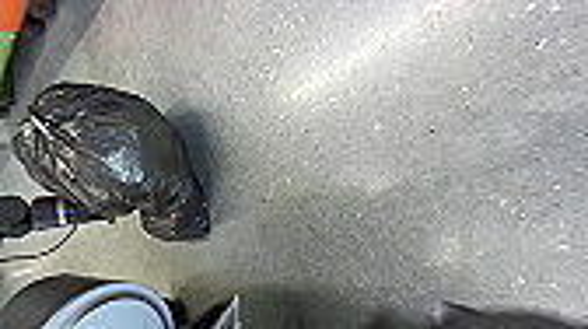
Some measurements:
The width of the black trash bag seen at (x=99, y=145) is 177 mm.
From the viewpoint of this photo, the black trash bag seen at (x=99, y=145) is 450 mm away.
